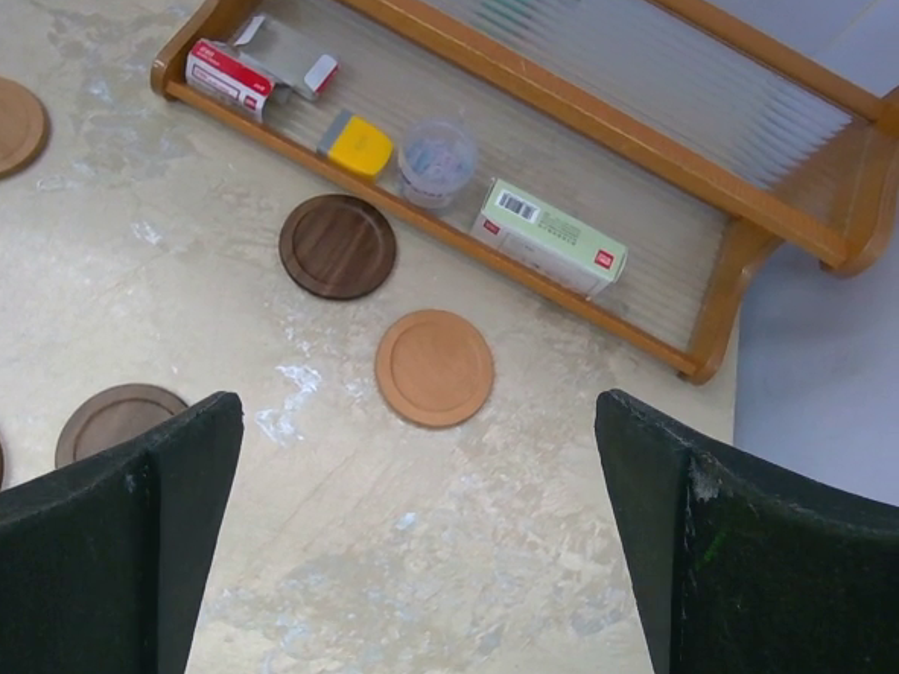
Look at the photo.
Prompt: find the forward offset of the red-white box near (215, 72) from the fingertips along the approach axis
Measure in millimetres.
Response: Measured along the approach axis, the fingertips are short of the red-white box near (215, 72) by 360 mm.

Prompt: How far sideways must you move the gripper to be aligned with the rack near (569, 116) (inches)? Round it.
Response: The left-right offset of the rack near (569, 116) with respect to the end effector is 4 in to the right.

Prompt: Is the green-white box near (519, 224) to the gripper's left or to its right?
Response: To reach the green-white box near (519, 224), the hand has to go right.

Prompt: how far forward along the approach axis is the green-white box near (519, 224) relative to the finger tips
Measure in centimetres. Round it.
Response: Along where the gripper points, the separation between its tips and the green-white box near (519, 224) is 26 cm.

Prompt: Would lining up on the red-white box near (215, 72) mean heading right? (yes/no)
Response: No.

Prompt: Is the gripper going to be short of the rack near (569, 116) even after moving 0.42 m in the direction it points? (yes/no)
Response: No.

